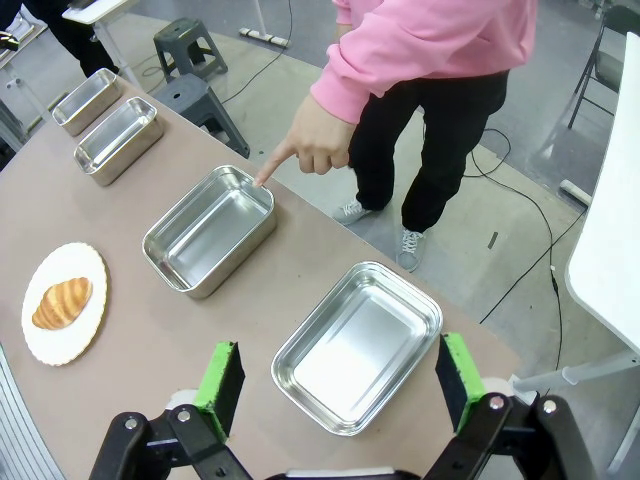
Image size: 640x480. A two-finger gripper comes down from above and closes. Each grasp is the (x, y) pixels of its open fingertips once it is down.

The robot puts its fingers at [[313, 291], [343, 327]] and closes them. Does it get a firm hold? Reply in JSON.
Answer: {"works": true}

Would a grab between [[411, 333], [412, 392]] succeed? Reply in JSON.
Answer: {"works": false, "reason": "off_balance"}

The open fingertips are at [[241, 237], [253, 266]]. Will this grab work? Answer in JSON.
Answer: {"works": true}

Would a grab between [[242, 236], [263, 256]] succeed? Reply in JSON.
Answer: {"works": true}

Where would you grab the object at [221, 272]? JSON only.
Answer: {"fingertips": [[237, 239], [247, 273]]}

